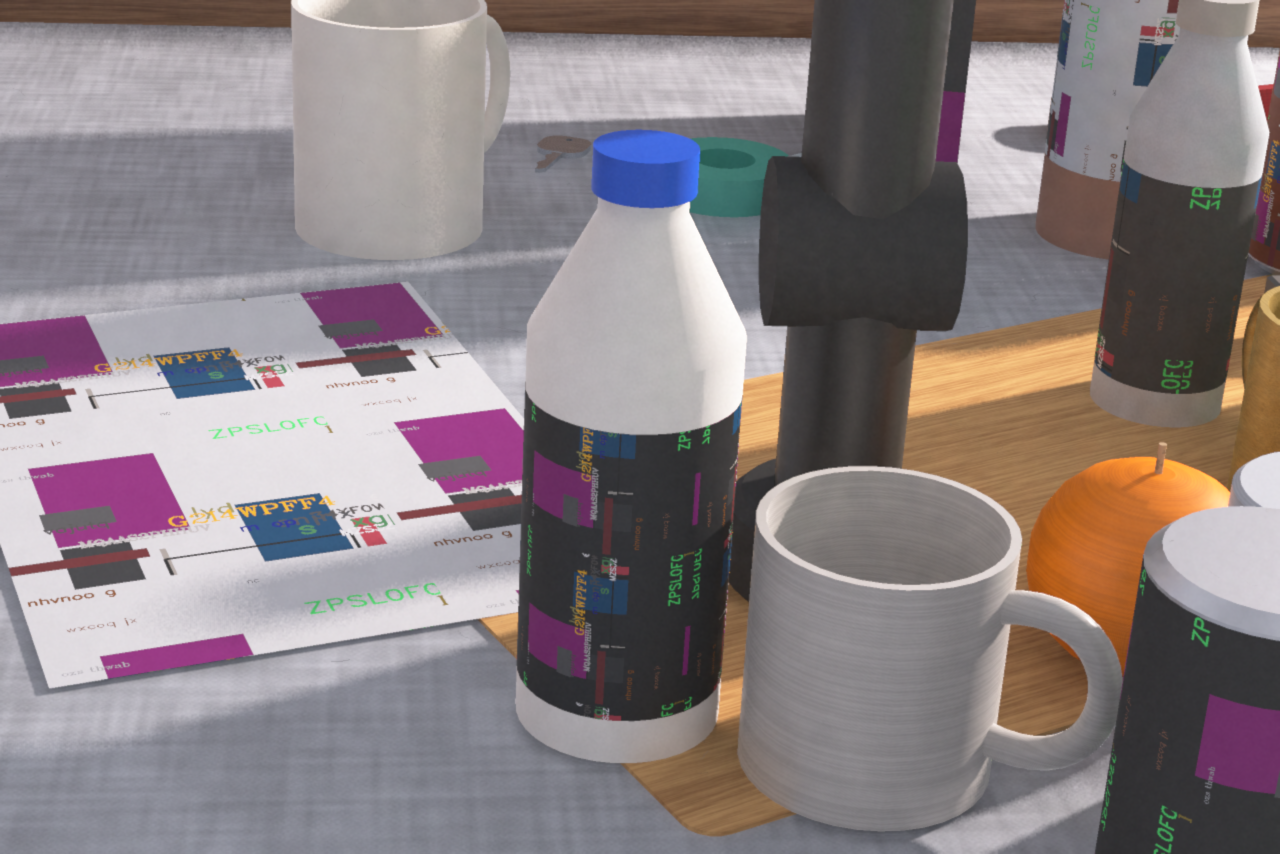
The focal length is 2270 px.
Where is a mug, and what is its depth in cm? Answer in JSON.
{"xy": [895, 659], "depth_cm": 63.7}
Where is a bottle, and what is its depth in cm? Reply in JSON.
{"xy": [629, 470], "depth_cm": 64.4}
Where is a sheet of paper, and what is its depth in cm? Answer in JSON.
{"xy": [251, 479], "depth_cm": 84.5}
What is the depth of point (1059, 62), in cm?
110.0
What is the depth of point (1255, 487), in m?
0.641
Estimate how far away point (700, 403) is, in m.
0.642
